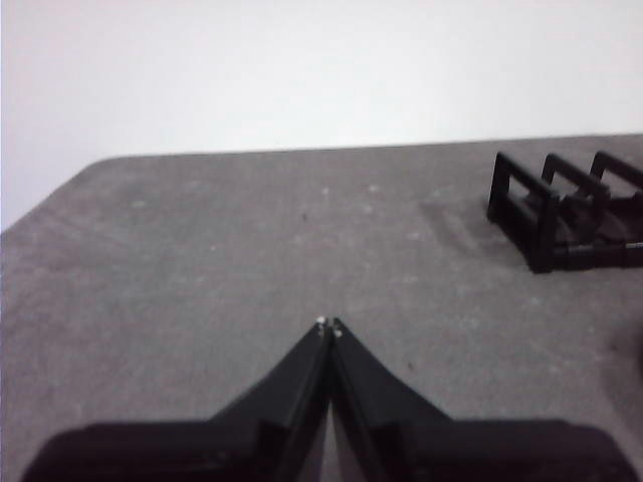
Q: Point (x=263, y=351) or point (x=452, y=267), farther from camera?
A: Point (x=452, y=267)
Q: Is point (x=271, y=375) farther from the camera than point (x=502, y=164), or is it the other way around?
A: Point (x=502, y=164)
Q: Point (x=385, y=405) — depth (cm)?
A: 8.4 centimeters
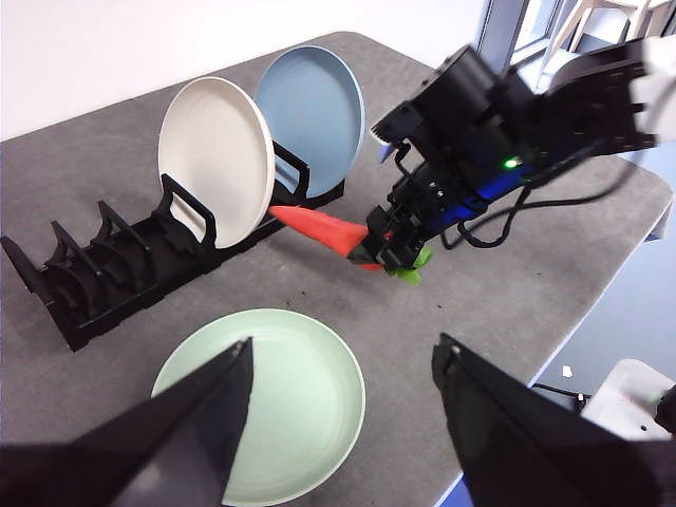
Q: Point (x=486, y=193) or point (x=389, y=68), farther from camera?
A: Point (x=389, y=68)
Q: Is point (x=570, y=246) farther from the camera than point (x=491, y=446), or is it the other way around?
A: Point (x=570, y=246)
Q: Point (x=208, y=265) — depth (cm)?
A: 58.6 centimeters
